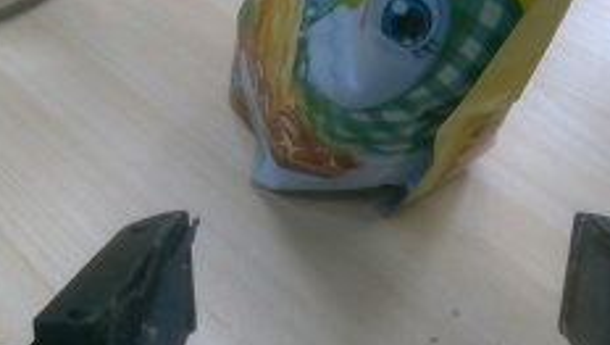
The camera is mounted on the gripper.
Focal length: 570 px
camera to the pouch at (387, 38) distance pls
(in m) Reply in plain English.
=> From the lens, the pouch at (387, 38) is about 0.113 m away.
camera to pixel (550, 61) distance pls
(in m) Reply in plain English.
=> From the lens, pixel (550, 61) is about 0.230 m away.
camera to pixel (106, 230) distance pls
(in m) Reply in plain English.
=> From the lens, pixel (106, 230) is about 0.160 m away.
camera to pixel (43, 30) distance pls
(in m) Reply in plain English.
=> From the lens, pixel (43, 30) is about 0.210 m away.
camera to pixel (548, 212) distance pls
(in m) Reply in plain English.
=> From the lens, pixel (548, 212) is about 0.179 m away.
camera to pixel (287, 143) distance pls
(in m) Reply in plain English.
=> From the lens, pixel (287, 143) is about 0.150 m away.
